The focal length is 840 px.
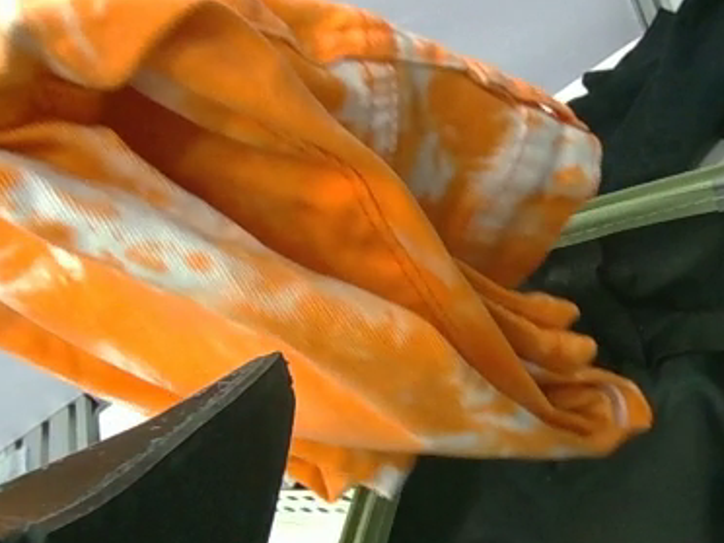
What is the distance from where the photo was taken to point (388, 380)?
215 millimetres

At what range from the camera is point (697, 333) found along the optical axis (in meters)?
0.471

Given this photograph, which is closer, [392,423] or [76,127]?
[76,127]

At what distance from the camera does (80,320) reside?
30.4cm

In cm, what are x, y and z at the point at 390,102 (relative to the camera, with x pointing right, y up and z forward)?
(0.9, 4.8, 24.0)

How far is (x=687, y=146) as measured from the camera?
23.93 inches

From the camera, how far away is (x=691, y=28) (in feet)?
2.098

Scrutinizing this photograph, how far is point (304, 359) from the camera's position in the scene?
8.36 inches

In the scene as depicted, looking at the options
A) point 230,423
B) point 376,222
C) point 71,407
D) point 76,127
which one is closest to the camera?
point 230,423

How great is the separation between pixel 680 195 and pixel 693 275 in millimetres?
54

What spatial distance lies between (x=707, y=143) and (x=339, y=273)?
0.484 meters

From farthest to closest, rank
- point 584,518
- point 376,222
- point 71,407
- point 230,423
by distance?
1. point 71,407
2. point 584,518
3. point 376,222
4. point 230,423

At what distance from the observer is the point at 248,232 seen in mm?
218

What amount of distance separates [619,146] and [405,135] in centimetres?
47.0

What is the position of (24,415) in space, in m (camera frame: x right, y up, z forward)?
(-0.322, -0.141, 0.896)

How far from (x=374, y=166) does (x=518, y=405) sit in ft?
0.255

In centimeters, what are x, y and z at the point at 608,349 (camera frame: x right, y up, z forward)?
(15.0, -4.8, 49.7)

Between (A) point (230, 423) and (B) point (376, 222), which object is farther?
(B) point (376, 222)

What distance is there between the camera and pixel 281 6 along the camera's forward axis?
9.16 inches

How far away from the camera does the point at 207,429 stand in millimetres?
114

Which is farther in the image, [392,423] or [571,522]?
[571,522]

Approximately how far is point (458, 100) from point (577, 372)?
91 millimetres

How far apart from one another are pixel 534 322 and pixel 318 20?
0.108 metres
